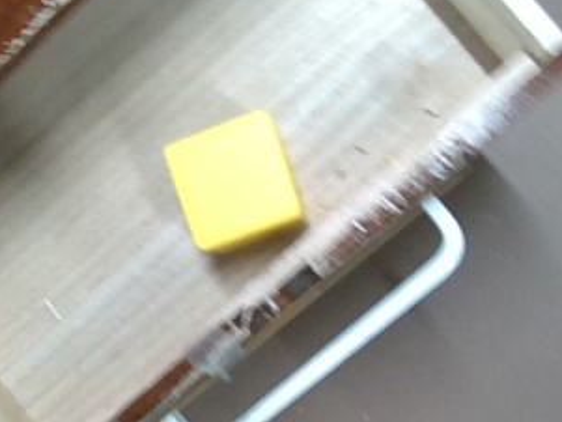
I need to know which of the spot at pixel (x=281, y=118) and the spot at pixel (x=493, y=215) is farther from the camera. the spot at pixel (x=493, y=215)
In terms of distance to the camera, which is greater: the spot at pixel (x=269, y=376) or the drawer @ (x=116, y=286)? the spot at pixel (x=269, y=376)
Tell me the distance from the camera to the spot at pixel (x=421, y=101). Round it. 36 centimeters
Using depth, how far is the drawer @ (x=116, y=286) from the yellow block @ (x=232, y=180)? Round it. 10 centimeters
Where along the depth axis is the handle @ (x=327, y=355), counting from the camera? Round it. 33 centimeters
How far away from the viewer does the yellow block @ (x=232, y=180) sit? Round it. 32 centimeters
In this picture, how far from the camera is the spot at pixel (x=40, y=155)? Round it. 38 centimeters
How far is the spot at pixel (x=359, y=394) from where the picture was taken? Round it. 46 centimeters
